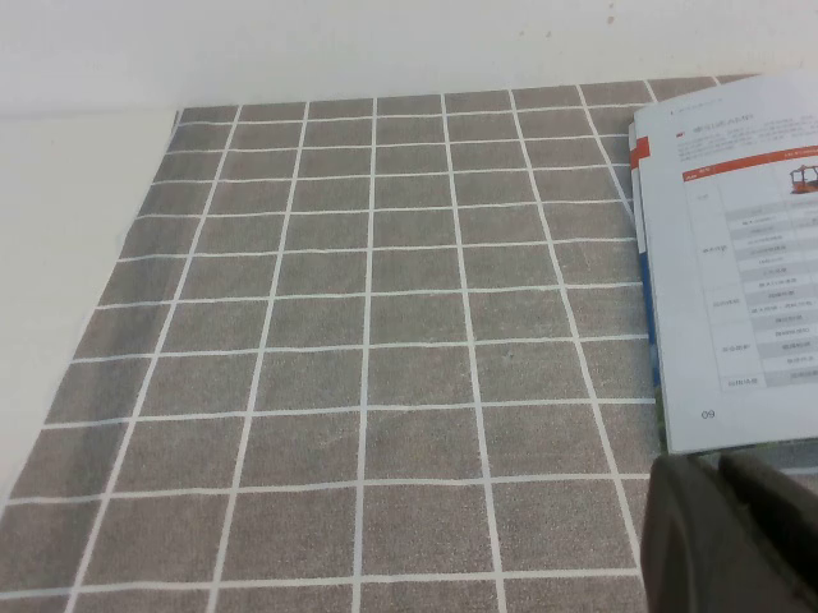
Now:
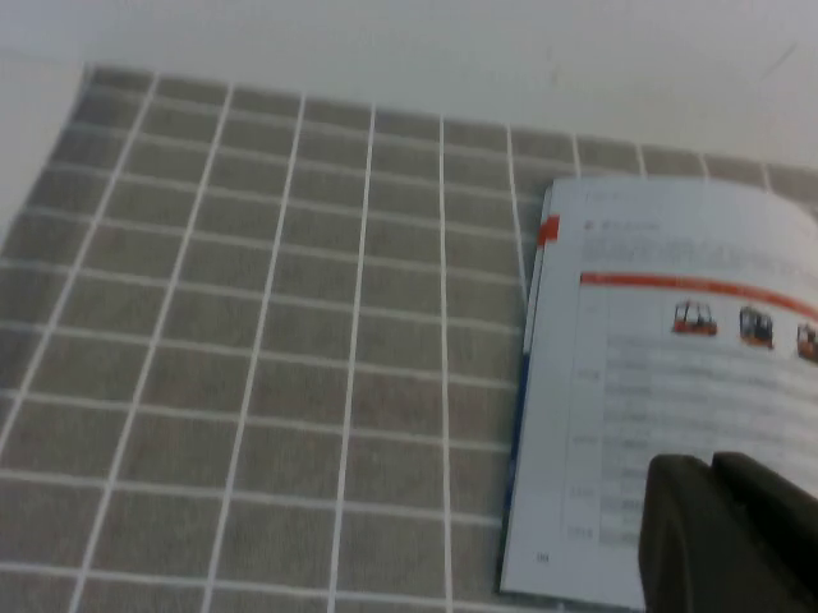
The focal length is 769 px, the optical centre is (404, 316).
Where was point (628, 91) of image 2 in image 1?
[690, 19]
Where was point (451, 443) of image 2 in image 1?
[583, 339]
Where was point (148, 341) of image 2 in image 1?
[267, 299]
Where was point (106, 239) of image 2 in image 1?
[215, 228]
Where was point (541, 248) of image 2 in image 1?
[635, 168]
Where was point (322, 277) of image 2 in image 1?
[421, 227]
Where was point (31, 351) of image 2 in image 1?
[159, 322]
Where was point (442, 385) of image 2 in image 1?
[561, 293]
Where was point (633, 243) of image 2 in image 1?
[730, 136]
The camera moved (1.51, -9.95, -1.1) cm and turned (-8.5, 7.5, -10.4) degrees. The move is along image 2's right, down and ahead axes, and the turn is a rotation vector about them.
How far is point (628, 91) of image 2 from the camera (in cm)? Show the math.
Same point in image 1: (690, 19)
Lens distortion: small
Corrected for the turn = (690, 19) rotated by (8.5, -7.5, 10.4) degrees = (654, -53)
Shift in y = -53 − 91 = -144 px
Pixels from centre = -53 − 316 = -369 px
Depth = (focal length × move down − pixels from centre × move ahead) ÷ shift = (769 × (-9.95) − (-369) × (-1.1)) ÷ (-144) = (-7651.55 − 405.9) ÷ (-144) = -8057.45 ÷ (-144) = 56.0 cm
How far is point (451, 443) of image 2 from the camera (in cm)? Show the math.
Same point in image 1: (583, 339)
Lens distortion: small
Corrected for the turn = (583, 339) rotated by (8.5, -7.5, 10.4) degrees = (484, 248)
Shift in y = 248 − 443 = -195 px
Pixels from centre = 248 − 316 = -68 px
Depth = (focal length × move down − pixels from centre × move ahead) ÷ shift = (769 × (-9.95) − (-68) × (-1.1)) ÷ (-195) = (-7651.55 − 74.8) ÷ (-195) = -7726.35 ÷ (-195) = 39.6 cm
